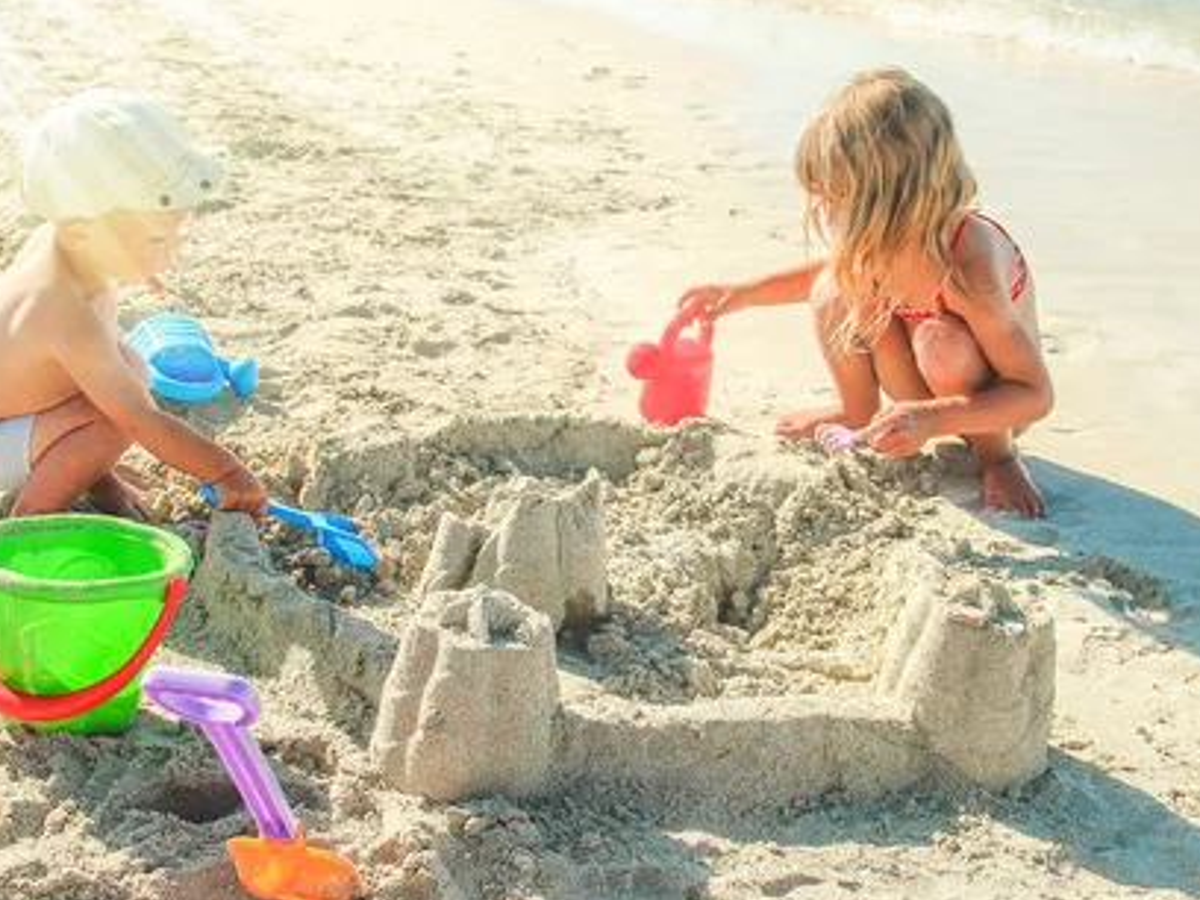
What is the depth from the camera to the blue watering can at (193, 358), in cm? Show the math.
Edge pixels: (135, 324), (249, 397)
Real size parallel to the image plane ≈ 31.0 cm
Size in the image = √((249 − 135)² + (397 − 324)²) = 135 px
Focal length ≈ 1710 px
Distance from the camera = focal length × real size / size in the image = 1710 × 31.0 / 135 = 392.7 cm
